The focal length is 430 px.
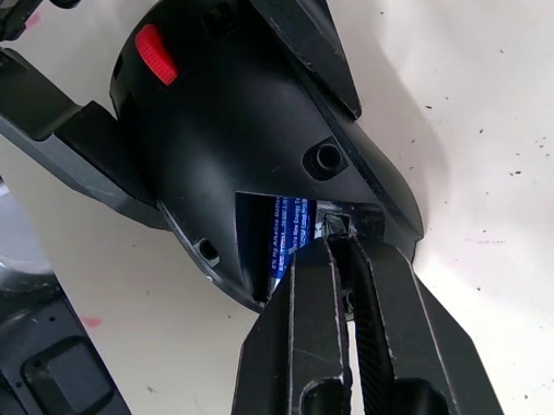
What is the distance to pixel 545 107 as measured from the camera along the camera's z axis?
0.11m

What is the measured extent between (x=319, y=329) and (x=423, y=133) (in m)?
0.08

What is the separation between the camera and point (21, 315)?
0.995 feet

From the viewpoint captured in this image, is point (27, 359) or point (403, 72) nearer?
point (403, 72)

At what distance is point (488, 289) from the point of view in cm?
11.8

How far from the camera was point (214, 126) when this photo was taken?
0.350ft

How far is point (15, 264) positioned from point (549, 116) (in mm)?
336

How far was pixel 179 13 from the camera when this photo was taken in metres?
0.11

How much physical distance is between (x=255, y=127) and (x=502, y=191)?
2.74 inches

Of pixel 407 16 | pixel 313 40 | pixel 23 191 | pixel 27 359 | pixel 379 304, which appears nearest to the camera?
pixel 379 304

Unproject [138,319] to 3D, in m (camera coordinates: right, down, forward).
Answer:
(-0.053, 0.043, 0.163)

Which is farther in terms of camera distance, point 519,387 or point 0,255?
point 0,255

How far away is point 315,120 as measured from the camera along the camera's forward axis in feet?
0.33

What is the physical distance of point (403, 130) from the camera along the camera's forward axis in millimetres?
121

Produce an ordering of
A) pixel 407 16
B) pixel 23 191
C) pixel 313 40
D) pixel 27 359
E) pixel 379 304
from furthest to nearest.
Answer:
1. pixel 27 359
2. pixel 23 191
3. pixel 407 16
4. pixel 313 40
5. pixel 379 304

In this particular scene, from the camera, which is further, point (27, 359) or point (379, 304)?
point (27, 359)

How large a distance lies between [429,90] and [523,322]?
7.1 cm

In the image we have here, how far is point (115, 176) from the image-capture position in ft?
0.38

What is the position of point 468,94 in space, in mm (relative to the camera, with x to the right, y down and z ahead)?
(52, -31, 114)

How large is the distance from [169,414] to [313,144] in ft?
0.42

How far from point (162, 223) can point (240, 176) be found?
0.04 meters

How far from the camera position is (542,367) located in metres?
0.12

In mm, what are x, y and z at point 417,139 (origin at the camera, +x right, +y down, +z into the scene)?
(40, -19, 120)
